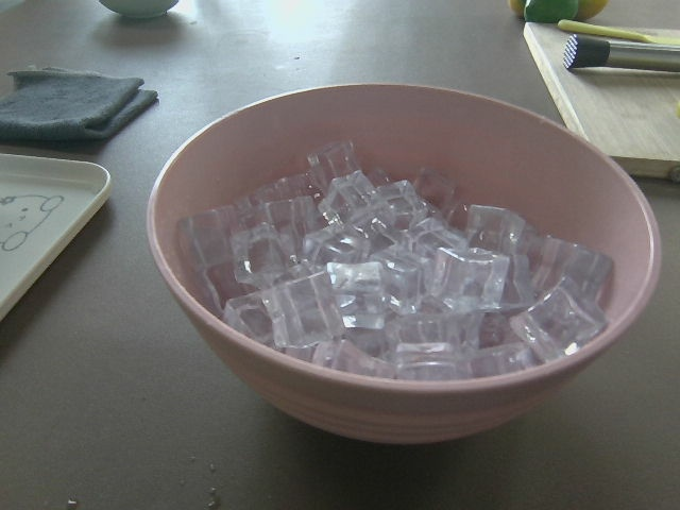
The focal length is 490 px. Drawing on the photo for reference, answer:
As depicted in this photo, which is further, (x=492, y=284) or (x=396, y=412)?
(x=492, y=284)

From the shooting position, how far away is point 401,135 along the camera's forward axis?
11.23 inches

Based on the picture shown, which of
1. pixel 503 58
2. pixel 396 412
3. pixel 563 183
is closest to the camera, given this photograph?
pixel 396 412

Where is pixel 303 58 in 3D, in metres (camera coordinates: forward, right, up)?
(0.562, -0.042, 0.226)

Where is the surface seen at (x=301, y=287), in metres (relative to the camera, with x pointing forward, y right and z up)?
(0.193, -0.015, -0.012)

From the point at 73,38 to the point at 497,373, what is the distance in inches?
25.72

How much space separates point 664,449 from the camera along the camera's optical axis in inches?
8.77

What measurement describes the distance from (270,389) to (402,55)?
50.4 cm

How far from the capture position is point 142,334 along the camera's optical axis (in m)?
0.269

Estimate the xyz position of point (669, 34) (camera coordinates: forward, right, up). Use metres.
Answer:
(0.592, 0.398, 0.270)

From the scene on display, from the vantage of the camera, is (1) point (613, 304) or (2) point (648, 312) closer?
(1) point (613, 304)

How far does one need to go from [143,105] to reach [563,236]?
15.41 inches

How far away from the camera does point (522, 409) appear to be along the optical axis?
163mm

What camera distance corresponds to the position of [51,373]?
0.249 metres

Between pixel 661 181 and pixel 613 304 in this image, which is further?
pixel 661 181

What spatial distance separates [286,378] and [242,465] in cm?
9.4

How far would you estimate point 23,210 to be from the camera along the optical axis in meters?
0.344

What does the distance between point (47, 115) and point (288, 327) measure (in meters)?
0.375

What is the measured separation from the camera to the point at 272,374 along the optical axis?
14.7 centimetres

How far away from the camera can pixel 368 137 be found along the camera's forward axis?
0.939 feet

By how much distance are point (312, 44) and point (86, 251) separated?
1.312 feet

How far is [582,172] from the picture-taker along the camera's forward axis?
233mm

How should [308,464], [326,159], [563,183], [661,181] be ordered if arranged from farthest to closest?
[661,181] → [326,159] → [563,183] → [308,464]
